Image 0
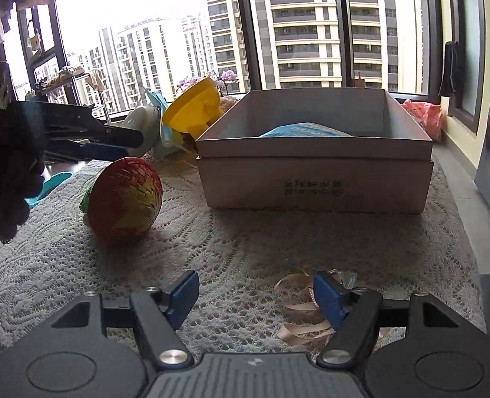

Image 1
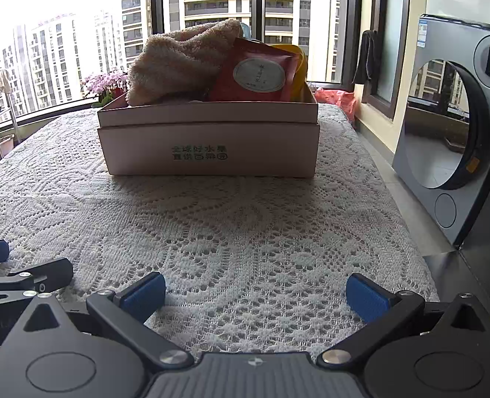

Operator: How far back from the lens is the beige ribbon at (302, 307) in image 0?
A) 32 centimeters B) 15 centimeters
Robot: B) 15 centimeters
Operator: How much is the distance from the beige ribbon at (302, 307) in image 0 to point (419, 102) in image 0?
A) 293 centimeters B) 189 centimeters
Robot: B) 189 centimeters
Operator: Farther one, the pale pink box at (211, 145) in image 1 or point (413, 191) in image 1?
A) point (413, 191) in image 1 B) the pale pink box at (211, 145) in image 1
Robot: A) point (413, 191) in image 1
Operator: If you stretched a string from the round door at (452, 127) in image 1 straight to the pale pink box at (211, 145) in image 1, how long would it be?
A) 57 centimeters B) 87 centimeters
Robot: B) 87 centimeters
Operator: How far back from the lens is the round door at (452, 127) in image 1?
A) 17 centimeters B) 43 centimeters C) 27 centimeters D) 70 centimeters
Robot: D) 70 centimeters
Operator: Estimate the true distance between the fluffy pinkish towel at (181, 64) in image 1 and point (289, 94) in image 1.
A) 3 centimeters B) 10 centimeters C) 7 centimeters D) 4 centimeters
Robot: B) 10 centimeters
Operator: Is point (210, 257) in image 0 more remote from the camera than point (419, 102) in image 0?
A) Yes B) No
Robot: B) No
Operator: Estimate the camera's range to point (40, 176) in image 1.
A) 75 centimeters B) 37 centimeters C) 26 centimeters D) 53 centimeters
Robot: C) 26 centimeters
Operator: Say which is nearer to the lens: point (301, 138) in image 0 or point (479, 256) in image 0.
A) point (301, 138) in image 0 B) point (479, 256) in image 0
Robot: A) point (301, 138) in image 0
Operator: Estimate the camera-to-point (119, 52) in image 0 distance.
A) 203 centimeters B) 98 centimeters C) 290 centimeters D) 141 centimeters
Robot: A) 203 centimeters
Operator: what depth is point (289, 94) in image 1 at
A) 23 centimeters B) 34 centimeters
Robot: A) 23 centimeters
